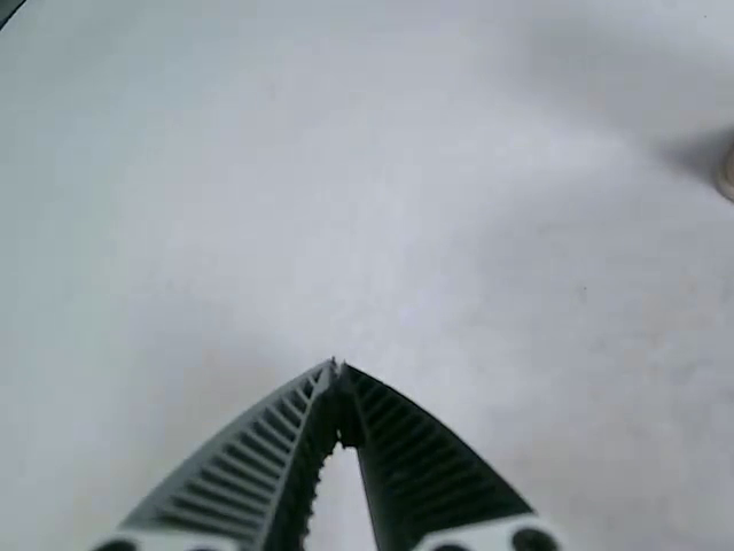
<question>Checking: how far is pixel (x=653, y=382) from my camera right now, in mm? A rough figure will do. Just the number.</question>
<answer>195</answer>
<question>For this image, determine the depth of pixel (x=372, y=44). [mm] A rough figure will do. Just the number.</question>
<answer>343</answer>
<question>I'd like the distance from the camera to pixel (x=298, y=188). [mm] A rough figure will do. Just the number.</question>
<answer>285</answer>
<question>Give the depth of pixel (x=381, y=225) relative to the camera. [mm] A rough figure will do. Just the number.</question>
<answer>261</answer>
<question>Can you tell how far pixel (x=579, y=338) is from the camera, in mm? A rough figure will do. Just the number.</question>
<answer>210</answer>
<question>What's the camera depth reading for pixel (x=185, y=392), in mm? A rough figure will do. Just the number.</question>
<answer>231</answer>
<question>Depth reading at pixel (x=319, y=308), in mm? A rough figure will do. Just the number.</question>
<answer>241</answer>
